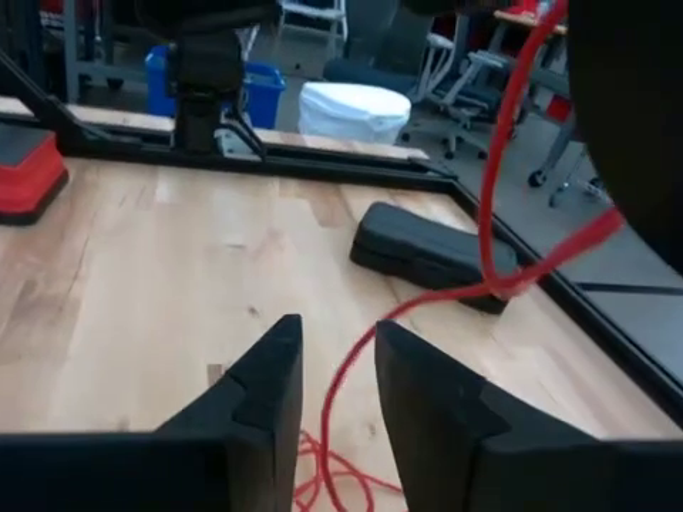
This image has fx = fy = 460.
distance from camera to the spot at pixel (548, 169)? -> 331 centimetres
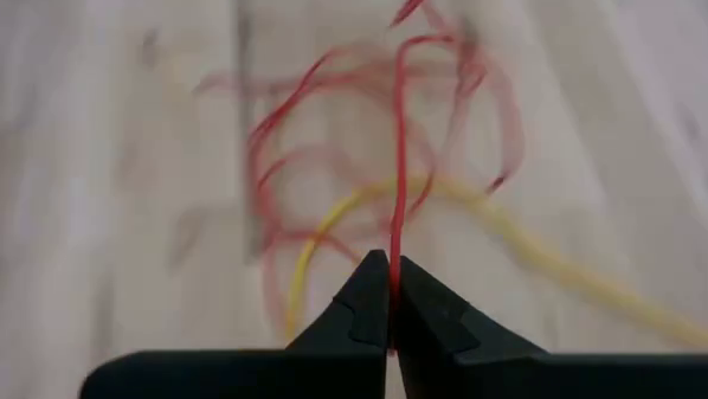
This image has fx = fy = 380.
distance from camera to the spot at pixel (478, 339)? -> 6 centimetres
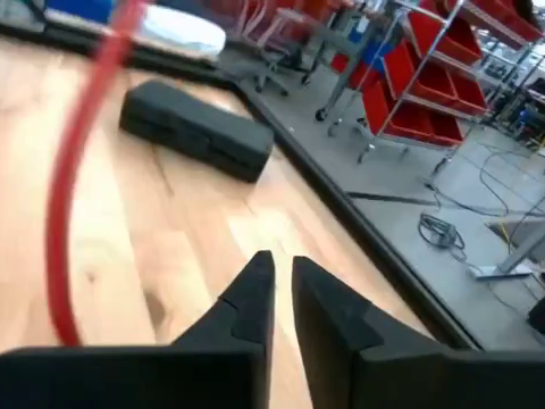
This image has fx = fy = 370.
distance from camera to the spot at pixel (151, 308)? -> 22 centimetres
